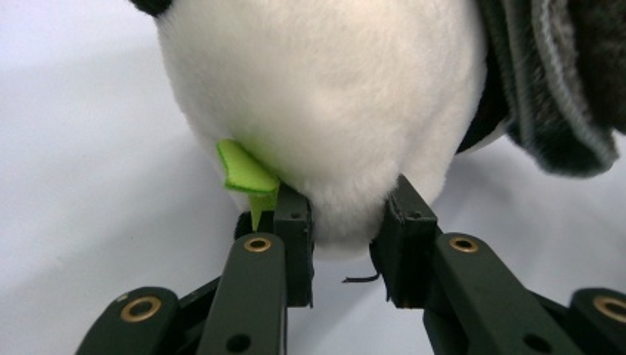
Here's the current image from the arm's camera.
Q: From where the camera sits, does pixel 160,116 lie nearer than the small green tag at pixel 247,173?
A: no
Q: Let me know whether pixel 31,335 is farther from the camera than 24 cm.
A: no
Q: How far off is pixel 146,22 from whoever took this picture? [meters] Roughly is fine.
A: about 0.21 m
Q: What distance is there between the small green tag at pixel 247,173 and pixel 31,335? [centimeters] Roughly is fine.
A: about 10 cm
